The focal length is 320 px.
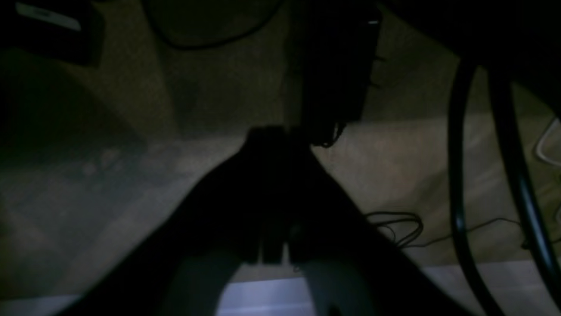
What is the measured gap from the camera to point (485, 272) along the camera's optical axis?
1214mm

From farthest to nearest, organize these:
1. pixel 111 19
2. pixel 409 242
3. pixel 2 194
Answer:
pixel 409 242, pixel 2 194, pixel 111 19

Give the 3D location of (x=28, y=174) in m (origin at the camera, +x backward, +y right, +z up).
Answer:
(-0.740, -0.597, -0.039)

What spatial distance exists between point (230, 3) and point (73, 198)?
24.66 inches

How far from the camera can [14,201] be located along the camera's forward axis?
78.8 centimetres

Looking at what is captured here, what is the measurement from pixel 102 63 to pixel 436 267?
1252 millimetres

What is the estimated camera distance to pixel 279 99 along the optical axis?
0.679 metres

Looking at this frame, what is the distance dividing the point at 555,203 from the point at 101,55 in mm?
1333

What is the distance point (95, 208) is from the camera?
82.8cm

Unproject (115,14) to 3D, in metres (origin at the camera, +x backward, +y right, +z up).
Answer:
(-0.542, -0.278, 0.242)

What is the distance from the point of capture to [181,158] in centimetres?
75.0

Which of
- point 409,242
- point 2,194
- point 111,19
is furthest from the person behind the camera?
point 409,242

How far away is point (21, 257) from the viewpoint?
93.0 centimetres

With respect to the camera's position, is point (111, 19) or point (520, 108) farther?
point (520, 108)

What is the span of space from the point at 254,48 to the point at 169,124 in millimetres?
246

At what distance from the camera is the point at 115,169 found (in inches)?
29.62

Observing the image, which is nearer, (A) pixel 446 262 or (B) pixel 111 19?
(B) pixel 111 19

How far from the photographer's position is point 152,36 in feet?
1.876

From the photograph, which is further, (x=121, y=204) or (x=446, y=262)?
(x=446, y=262)

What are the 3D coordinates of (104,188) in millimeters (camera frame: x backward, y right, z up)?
(-786, -440, -77)

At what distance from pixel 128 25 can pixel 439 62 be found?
60.4 centimetres

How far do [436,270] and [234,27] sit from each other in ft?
3.671

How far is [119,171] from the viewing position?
75.8 centimetres
